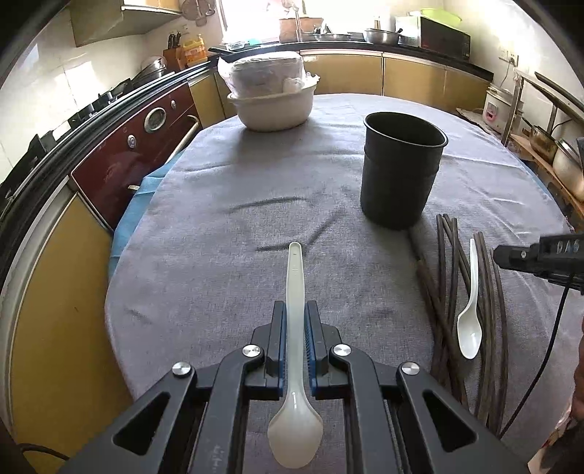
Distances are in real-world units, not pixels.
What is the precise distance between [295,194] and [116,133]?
0.365 metres

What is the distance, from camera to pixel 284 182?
0.944 ft

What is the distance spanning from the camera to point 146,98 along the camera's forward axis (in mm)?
353

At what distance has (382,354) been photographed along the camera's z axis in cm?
15.1

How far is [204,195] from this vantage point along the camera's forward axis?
11.57 inches

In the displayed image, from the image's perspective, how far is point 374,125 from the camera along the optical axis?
185mm

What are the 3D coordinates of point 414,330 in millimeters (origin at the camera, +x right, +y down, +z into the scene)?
(101, 67, 158)

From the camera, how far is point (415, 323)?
16.1cm

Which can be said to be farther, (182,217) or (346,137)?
(346,137)

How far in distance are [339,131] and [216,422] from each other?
1.430 ft

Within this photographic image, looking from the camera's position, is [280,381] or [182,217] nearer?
[280,381]

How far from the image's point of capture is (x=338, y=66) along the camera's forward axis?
80.8 centimetres

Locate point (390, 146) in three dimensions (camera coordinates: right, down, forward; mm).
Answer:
(79, -83, 153)

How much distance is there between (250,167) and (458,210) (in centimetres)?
30.3

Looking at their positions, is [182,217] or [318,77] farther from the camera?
[318,77]

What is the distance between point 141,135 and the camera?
0.359 m

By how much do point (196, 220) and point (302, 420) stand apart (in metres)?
0.253

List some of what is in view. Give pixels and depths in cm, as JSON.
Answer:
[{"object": "white plastic spoon", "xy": [295, 364], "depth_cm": 10.5}, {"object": "black utensil holder", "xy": [399, 175], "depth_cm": 16.9}, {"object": "white lidded bowl", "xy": [272, 98], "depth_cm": 31.8}, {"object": "round table", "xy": [226, 277], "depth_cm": 21.0}]
